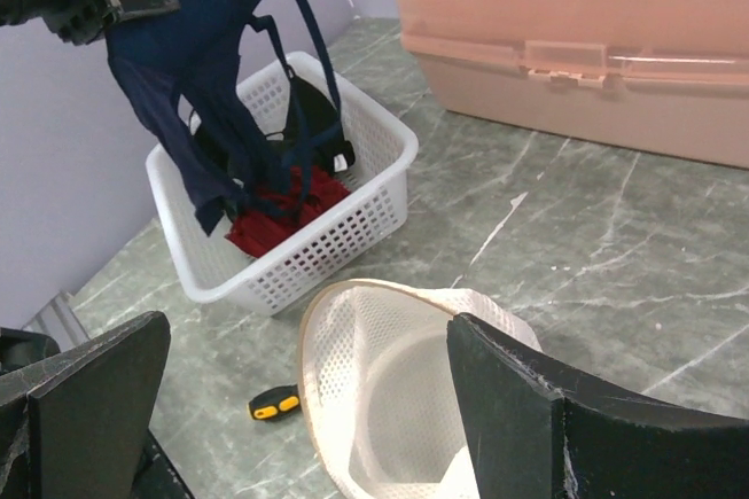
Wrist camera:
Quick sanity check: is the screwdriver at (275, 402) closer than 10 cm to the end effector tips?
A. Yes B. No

B

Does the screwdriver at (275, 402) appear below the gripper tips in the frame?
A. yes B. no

A

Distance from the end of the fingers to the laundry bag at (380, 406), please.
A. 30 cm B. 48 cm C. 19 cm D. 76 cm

A

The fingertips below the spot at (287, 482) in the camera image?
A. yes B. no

B

